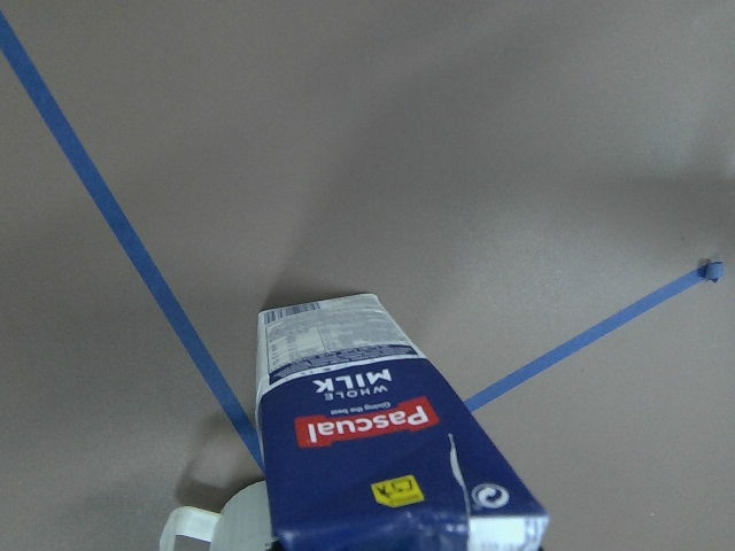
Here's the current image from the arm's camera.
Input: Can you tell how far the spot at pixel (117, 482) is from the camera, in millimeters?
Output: About 315 mm from the camera.
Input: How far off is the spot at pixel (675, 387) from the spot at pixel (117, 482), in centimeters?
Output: Just about 38 cm.
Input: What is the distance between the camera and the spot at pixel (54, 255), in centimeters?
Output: Approximately 28 cm.
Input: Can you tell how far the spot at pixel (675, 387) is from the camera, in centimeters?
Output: Looks like 38 cm.
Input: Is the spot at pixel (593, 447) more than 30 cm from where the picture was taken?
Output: yes
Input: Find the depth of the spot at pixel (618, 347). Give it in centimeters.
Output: Roughly 37 cm.
